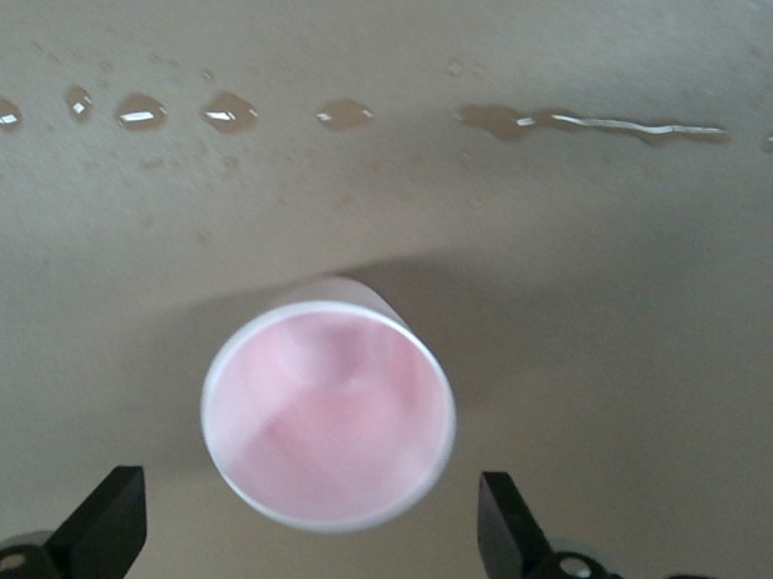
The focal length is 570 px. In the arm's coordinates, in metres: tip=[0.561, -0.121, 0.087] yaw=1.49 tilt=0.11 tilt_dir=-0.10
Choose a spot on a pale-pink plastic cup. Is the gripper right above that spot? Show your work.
Pale-pink plastic cup: pixel (330, 405)
Spot straight below the gripper: (326, 382)
Gap right in the image ~ 0.002 m
Gap up in the image ~ -0.009 m
Image right, in the arm's axes = (cos(yaw), sin(yaw)) = (cos(1.49), sin(1.49)) = (0.081, 0.997)
Image up, in the arm's axes = (-sin(yaw), cos(yaw)) = (-0.997, 0.081)
Move = gap right * image right + gap up * image up = 0.002 * (0.081, 0.997) + (-0.009) * (-0.997, 0.081) = (0.009, 0.001) m
Goal = tip + move = (0.561, -0.121) + (0.009, 0.001) = (0.570, -0.120) m
Length of the move = sqrt(0.009**2 + 0.001**2) = 0.009 m
Lined up (within 0.02 m)? 0.009 < 0.02, so yes
